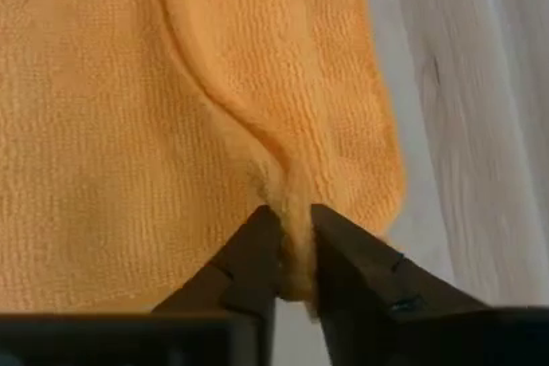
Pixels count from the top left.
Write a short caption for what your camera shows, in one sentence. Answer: A robot gripper pinches a fold of orange cloth above a pale wood-grain surface.
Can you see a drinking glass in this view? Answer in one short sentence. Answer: No, there is no drinking glass in view.
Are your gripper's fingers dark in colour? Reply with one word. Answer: Yes
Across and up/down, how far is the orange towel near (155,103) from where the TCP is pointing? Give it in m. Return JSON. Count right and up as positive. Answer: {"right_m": -0.039, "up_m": 0.020}
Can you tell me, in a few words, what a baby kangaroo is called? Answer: A joey
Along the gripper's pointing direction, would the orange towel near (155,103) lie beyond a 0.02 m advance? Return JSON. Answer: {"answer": true}
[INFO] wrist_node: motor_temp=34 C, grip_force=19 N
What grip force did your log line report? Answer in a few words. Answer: 19 N
